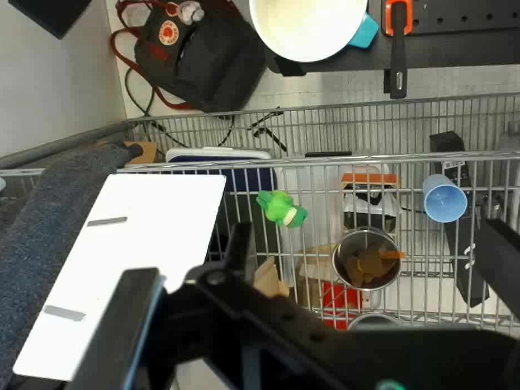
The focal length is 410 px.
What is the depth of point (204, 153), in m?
1.093
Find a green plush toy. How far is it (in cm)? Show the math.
Pixel: (282, 212)
Endpoints: (260, 190), (299, 226)
Apparent size = sqrt((299 - 260)^2 + (226 - 190)^2) = 53 px
Physical size ≈ 7.9 cm
Distance from the camera = focal length * physical size / apparent size = 410 * 7.9 / 53 = 61.1 cm
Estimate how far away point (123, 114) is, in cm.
142.0
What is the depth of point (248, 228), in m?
0.144
